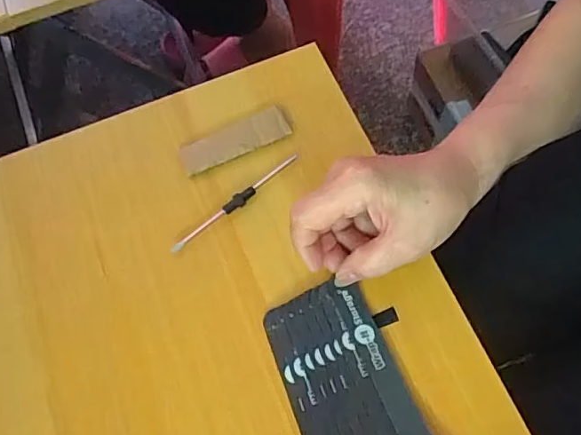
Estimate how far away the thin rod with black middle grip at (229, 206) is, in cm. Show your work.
Edge pixels: (177, 252), (295, 154)
Real size ≈ 11.2 cm
Size in pixels = √((295 - 177)² + (252 - 154)²) = 153 px
Focal length ≈ 540 px
Depth = focal length · real size / size in pixels = 540 · 11.2 / 153 = 39.5 cm
